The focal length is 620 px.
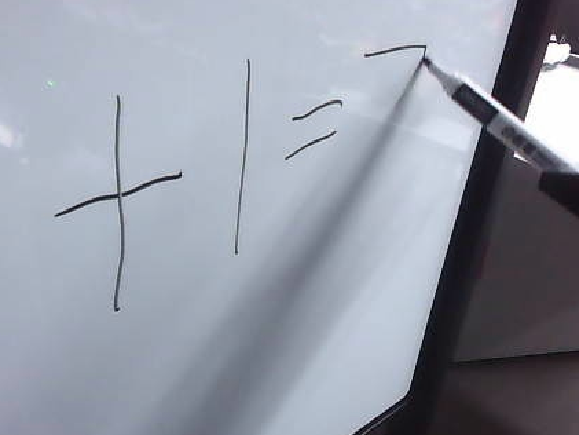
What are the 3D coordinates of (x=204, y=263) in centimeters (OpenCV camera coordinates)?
(-4.6, 2.5, 33.2)

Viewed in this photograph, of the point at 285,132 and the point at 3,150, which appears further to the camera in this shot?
the point at 285,132

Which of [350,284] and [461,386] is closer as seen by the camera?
[350,284]

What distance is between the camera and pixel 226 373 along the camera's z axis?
38.8 cm

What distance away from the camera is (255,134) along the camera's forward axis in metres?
0.317

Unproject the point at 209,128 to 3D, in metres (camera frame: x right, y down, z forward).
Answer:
(-0.038, -0.042, 0.295)

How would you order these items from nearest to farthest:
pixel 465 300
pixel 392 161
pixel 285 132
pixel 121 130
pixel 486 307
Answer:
pixel 121 130 → pixel 285 132 → pixel 392 161 → pixel 465 300 → pixel 486 307

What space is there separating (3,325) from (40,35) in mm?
120

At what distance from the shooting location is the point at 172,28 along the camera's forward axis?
0.846ft

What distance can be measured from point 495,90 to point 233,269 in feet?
0.846

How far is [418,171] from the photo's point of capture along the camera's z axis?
1.474ft

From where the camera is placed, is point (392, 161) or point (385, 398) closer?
point (392, 161)

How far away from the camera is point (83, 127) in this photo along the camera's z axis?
0.247m

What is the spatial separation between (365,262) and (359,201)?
0.058m

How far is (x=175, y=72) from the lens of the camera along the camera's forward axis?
268 millimetres

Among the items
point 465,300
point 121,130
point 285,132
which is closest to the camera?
point 121,130

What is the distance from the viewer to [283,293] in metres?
0.395

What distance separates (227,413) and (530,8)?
348mm

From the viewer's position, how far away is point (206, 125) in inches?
11.52

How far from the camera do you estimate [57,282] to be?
27.0 cm

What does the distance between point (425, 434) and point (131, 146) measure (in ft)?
1.734

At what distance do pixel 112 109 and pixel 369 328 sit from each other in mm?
312

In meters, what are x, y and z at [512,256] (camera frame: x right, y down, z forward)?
(0.535, 0.095, 1.517)
